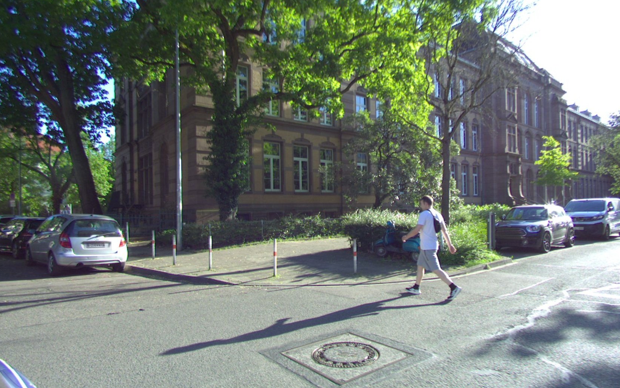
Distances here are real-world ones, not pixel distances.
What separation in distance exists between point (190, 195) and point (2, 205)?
3054 cm

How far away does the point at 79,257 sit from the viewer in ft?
31.6

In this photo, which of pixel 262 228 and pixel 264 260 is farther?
pixel 262 228

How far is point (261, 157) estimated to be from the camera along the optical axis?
2227 centimetres

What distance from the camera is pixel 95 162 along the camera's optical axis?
192ft

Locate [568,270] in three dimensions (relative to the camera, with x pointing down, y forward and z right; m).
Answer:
(1.62, 7.97, 5.67)

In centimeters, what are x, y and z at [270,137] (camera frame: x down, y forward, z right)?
(-334, 2274, -239)

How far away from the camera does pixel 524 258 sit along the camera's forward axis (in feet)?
32.8

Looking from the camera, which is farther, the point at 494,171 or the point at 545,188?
the point at 545,188

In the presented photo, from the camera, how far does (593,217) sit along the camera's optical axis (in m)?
15.8

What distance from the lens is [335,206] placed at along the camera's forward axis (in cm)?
2569

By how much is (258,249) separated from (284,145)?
37.8 feet

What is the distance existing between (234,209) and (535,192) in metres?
42.8

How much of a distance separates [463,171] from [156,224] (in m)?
28.8

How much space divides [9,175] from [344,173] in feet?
116

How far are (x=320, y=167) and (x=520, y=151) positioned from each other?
27.5 meters

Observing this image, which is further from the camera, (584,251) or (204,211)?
(204,211)

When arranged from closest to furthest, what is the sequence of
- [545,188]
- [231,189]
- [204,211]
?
[231,189] < [204,211] < [545,188]

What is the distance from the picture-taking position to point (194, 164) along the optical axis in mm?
19693

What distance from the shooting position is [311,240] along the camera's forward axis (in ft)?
49.3

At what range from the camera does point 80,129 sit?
23.4 meters

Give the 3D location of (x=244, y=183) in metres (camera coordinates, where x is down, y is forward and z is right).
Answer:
(-0.45, 16.59, -2.88)

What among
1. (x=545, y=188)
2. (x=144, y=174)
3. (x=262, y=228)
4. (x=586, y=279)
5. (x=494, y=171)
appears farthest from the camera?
(x=545, y=188)
